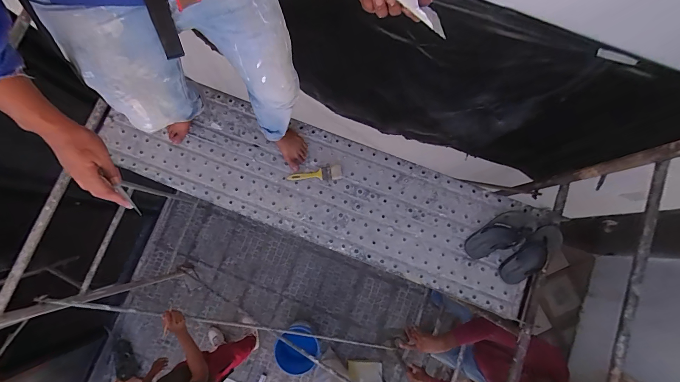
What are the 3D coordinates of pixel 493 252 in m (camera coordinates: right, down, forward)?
(0.548, 0.220, 1.129)

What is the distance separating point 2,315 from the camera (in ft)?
3.62

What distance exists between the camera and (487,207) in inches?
45.79

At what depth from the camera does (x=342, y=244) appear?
1139 millimetres

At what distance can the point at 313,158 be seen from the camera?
1.19m

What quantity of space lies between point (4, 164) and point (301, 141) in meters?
1.51

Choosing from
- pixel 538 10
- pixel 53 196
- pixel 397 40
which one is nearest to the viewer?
pixel 397 40

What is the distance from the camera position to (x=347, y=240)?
1.14 m

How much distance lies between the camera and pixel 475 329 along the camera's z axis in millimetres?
1340

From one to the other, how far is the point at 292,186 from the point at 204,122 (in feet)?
1.40

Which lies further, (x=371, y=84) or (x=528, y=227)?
(x=371, y=84)

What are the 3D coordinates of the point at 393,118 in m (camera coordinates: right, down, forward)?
(0.242, -0.332, 1.427)

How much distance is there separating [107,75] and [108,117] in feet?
2.67

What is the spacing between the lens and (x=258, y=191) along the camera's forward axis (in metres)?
1.16

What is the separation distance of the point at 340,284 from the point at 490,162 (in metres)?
1.65

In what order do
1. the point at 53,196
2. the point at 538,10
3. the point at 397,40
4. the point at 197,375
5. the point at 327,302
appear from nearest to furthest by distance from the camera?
the point at 397,40 → the point at 53,196 → the point at 538,10 → the point at 197,375 → the point at 327,302

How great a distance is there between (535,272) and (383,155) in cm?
67.7

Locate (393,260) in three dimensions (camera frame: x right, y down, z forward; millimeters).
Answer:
(193, 253, 1135)

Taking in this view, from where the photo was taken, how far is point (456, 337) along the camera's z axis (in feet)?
4.48

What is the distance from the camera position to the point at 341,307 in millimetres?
2681

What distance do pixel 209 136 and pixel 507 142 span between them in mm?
1346

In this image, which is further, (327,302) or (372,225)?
(327,302)

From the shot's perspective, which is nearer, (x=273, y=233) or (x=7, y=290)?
(x=7, y=290)
